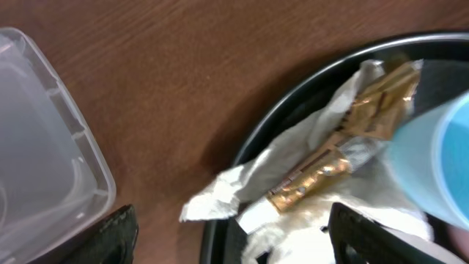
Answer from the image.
[request] What is the up/down distance the TCP must travel in the tool frame to align with the shallow black tray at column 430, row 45?
[reply] up: 5.3 cm
[request] I want to know how far the shallow black tray is from the camera.
[reply] ~18.2 cm
[request] What is the lateral distance, with direction, from the gripper tips to the shallow black tray?
[reply] right: 15.1 cm
